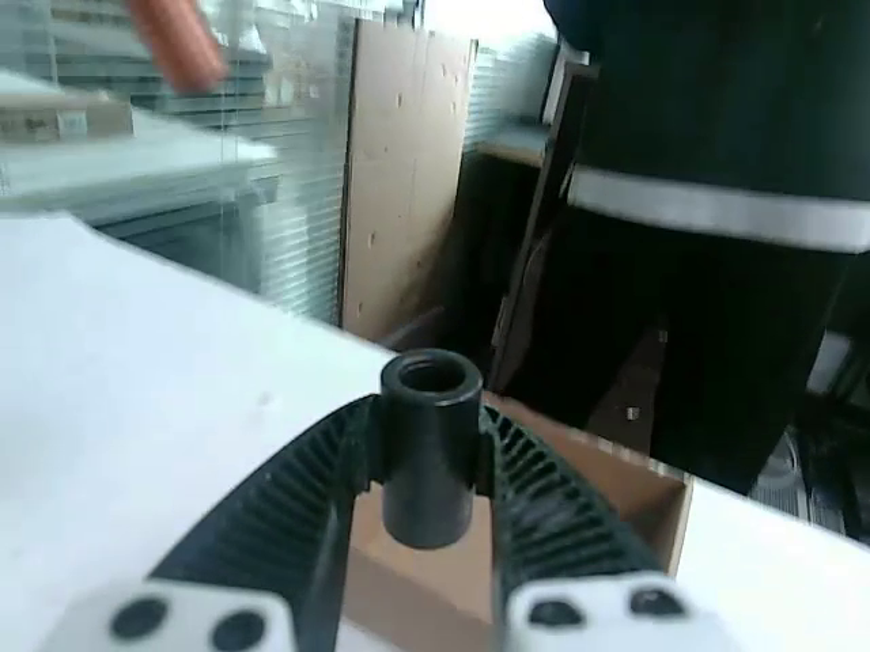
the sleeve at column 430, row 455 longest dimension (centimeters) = 4.3
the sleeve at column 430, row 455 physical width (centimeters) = 2.0
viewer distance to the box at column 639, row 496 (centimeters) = 36.6
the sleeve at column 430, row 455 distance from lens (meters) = 0.122
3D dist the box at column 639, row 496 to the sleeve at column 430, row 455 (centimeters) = 28.1
